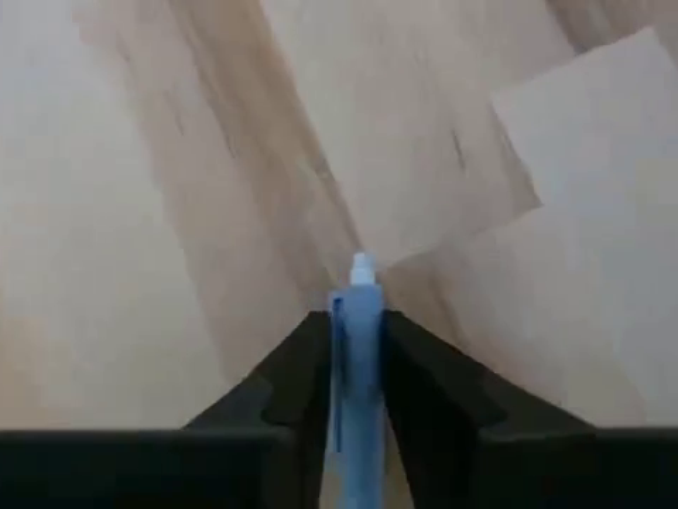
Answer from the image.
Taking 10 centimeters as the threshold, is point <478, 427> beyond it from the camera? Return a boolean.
false
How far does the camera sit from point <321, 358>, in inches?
Its depth is about 3.2 inches.
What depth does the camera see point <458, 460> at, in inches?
Roughly 2.5 inches.
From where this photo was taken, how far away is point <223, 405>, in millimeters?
The depth is 62 millimeters.
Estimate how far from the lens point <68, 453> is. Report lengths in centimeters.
3.3 centimeters or so.
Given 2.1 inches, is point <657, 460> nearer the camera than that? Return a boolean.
true
